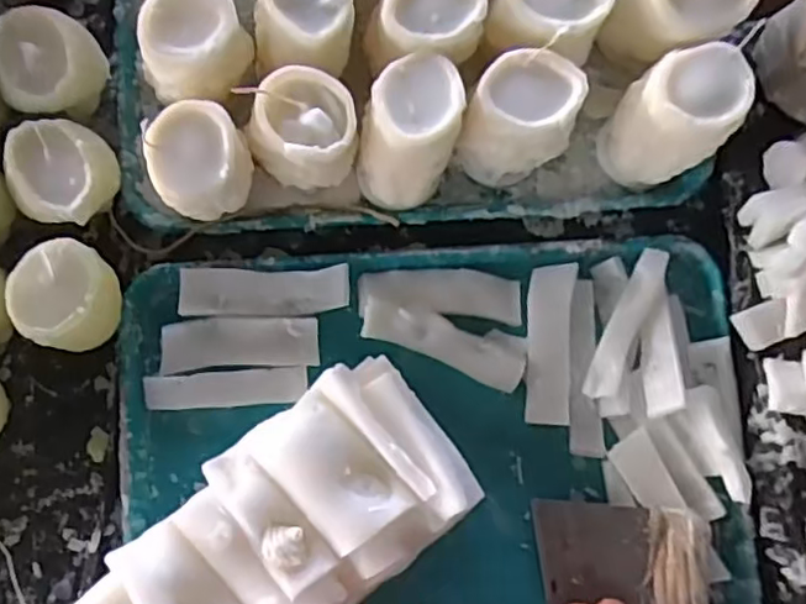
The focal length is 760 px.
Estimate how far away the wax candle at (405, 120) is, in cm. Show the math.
Opposite edges: (431, 51), (389, 210)
True size ~ 11.5 cm
Apparent size = sqrt((431 - 389)**2 + (210 - 51)**2) = 164 px
Distance = focal length * true size / apparent size = 760 * 11.5 / 164 = 53.3 cm
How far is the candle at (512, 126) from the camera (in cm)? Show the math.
Opposite edges: (545, 49), (496, 187)
True size ~ 10.4 cm
Apparent size = sqrt((545 - 496)**2 + (187 - 49)**2) = 146 px
Distance = focal length * true size / apparent size = 760 * 10.4 / 146 = 54.1 cm
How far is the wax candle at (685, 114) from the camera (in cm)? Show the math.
Opposite edges: (606, 173), (744, 55)
True size ~ 12.7 cm
Apparent size = sqrt((744 - 606)**2 + (173 - 55)**2) = 182 px
Distance = focal length * true size / apparent size = 760 * 12.7 / 182 = 53.0 cm
